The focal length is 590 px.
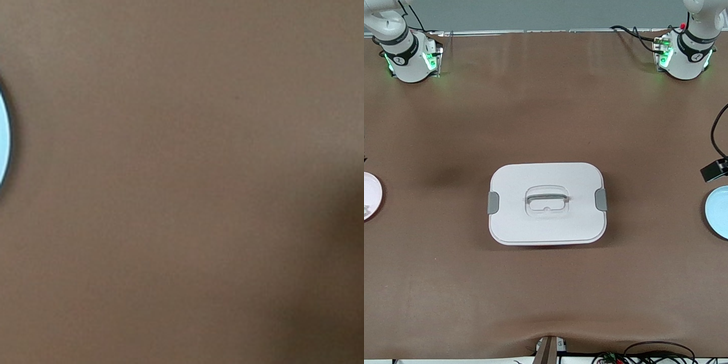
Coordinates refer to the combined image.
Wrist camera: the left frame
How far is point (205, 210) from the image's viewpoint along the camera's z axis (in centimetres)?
52.7

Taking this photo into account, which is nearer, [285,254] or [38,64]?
[38,64]

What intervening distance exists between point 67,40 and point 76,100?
0.050 m

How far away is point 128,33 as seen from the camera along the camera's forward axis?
50.4cm

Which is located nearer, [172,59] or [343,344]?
[172,59]

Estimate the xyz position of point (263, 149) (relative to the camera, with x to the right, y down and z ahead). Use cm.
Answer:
(6.9, -2.7, 52.2)

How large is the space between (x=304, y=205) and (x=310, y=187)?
1.7 cm

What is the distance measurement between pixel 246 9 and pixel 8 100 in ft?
0.703

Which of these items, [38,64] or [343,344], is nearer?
[38,64]

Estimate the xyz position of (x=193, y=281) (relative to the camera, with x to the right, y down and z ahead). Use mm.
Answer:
(10, 91, 535)

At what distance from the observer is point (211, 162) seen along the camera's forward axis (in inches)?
20.54

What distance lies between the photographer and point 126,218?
0.524 m

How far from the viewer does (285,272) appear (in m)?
0.538

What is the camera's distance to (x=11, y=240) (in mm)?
521

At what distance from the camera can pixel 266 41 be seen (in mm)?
511

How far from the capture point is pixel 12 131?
509 millimetres

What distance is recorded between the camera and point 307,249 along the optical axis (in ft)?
1.759

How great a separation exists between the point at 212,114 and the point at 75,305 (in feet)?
0.698

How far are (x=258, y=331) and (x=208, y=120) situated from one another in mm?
199

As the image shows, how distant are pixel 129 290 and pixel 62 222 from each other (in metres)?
0.087

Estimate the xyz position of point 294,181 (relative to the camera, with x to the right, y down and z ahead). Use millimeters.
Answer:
(98, 0, 527)
